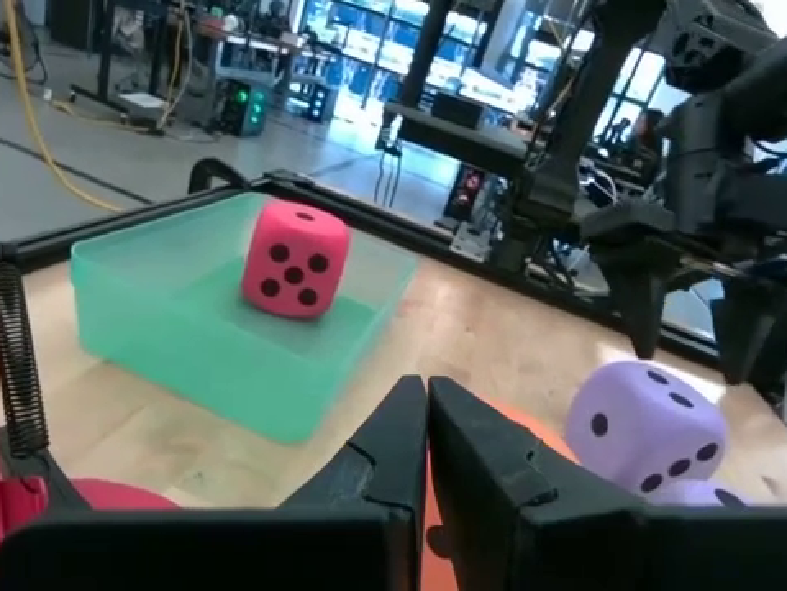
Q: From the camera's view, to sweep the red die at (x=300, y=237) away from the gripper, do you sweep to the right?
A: No.
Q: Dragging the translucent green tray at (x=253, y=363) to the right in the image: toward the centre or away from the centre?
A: Toward the centre.
